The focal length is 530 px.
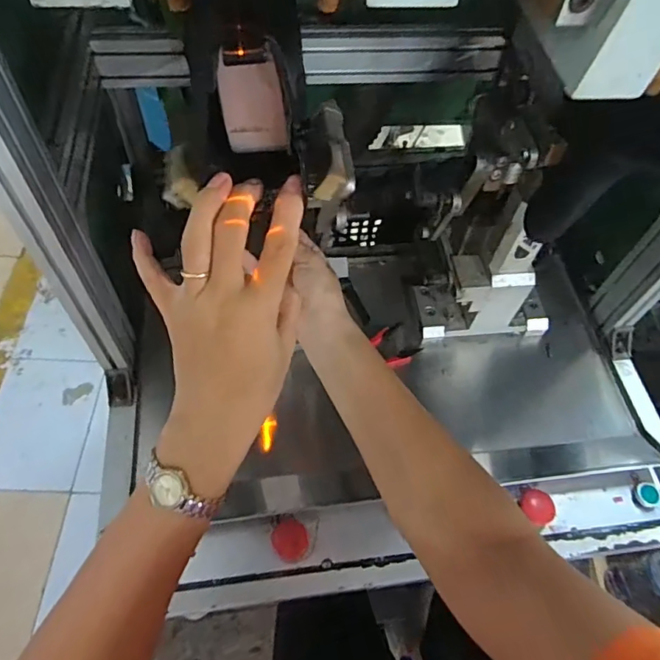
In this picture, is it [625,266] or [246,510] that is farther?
[246,510]

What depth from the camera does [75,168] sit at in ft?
1.660

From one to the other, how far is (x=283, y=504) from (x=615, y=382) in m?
0.486

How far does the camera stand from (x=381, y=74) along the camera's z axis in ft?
2.184

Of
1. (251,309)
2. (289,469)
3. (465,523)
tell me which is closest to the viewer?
(251,309)

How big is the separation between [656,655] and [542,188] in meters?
0.387

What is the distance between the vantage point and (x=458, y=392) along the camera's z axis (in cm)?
79.0

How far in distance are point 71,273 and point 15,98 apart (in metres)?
0.164

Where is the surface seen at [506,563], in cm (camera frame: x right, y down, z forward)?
(12.1, 15.9, 37.3)

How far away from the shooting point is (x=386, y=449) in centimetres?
43.2

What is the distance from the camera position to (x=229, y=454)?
31.5cm

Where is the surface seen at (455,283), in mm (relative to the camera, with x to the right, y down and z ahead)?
(154, -58, 647)

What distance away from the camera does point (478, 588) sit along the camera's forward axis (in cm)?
38.0

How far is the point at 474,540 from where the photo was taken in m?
0.390

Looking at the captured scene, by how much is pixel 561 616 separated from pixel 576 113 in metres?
0.394

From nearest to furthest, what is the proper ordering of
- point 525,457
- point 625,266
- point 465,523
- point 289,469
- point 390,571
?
point 465,523 < point 390,571 < point 625,266 < point 525,457 < point 289,469

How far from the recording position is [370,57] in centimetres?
64.7

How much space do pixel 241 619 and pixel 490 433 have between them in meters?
0.796

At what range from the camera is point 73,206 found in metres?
0.495

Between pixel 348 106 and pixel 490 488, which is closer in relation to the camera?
pixel 490 488

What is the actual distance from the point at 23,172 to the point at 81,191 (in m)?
0.121

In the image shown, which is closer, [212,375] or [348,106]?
[212,375]

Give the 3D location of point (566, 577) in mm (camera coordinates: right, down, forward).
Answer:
(156, 162, 360)
